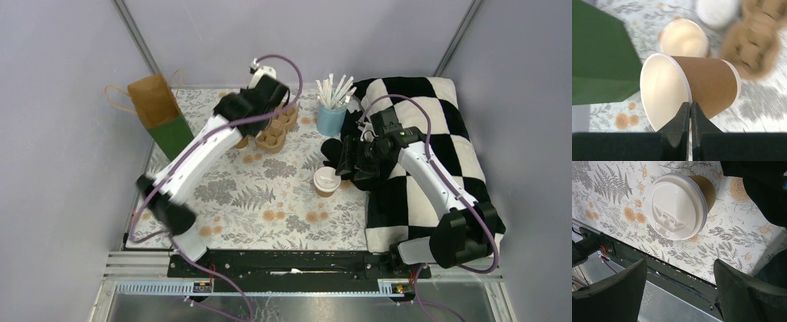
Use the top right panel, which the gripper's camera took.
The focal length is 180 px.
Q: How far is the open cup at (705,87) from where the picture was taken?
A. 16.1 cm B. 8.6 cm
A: A.
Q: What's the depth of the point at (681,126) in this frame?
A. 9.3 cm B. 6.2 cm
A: A.
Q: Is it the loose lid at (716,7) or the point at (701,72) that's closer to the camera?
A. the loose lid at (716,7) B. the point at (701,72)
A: B.
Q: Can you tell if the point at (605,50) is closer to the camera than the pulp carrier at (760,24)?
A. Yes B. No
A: B.
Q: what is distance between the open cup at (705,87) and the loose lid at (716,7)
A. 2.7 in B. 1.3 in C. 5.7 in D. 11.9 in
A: D.
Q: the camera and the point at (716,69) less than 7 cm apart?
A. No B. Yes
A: A.
